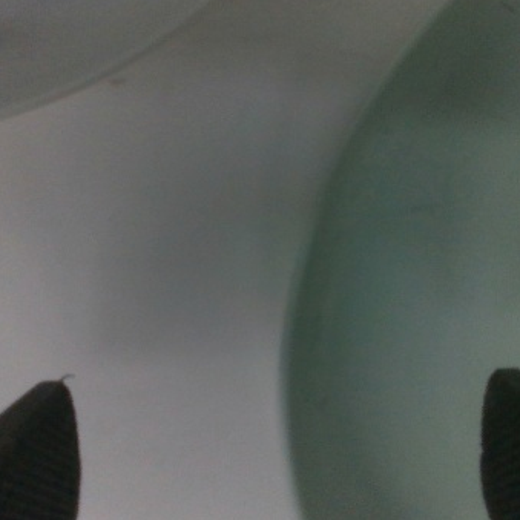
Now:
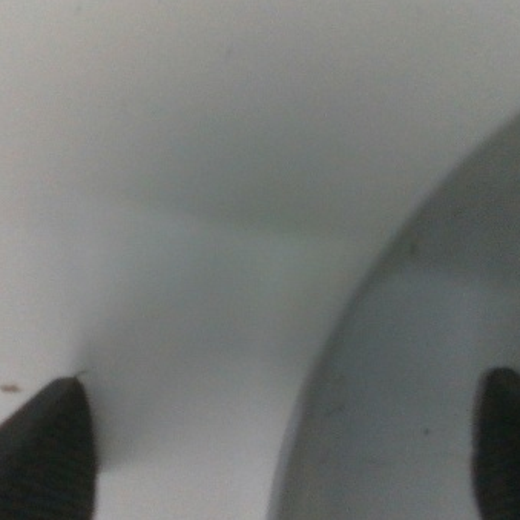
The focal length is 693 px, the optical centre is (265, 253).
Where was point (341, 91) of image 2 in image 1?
out of view
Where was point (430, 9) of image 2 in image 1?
out of view
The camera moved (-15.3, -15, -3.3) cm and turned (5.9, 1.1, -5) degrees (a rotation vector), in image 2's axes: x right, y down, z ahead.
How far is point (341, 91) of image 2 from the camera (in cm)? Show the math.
In image 1: out of view, so can't triangulate
Depth ≈ 13.2 cm
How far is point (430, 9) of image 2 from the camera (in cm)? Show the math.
In image 1: out of view, so can't triangulate
Depth ≈ 13.2 cm
